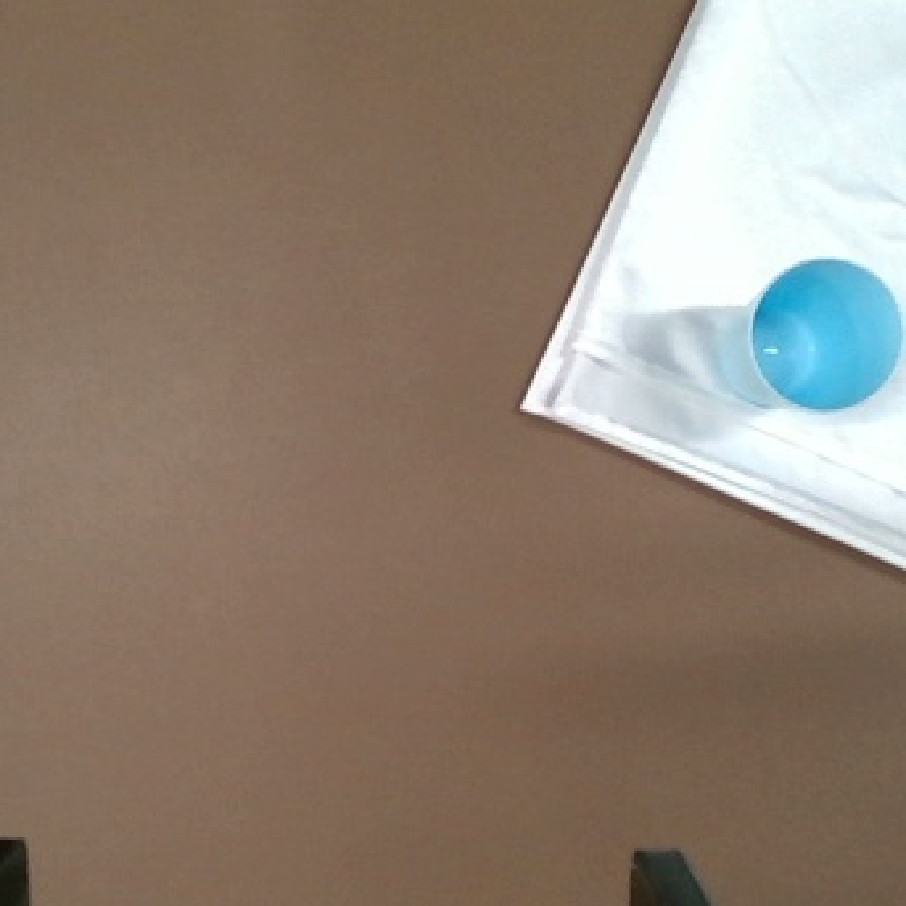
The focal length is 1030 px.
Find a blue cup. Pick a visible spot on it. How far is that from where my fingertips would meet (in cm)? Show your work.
Where the fingertips would meet: pixel (332, 897), depth ≈ 16.4 cm
Blue cup: pixel (825, 334), depth ≈ 54.7 cm
Ahead = object depth − fingertip depth = 54.7 − 16.4 = 38.3 cm
Right of the fingertips ≈ 24.0 cm
Down from the fingertips ≈ -15.7 cm
Straight-line distance = √(ahead² + right² + down²) = √(38.3² + 24.0² + (-15.7)²) = 47.8 cm
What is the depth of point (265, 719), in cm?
59.2
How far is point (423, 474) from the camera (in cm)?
58.7
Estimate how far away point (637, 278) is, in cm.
57.8
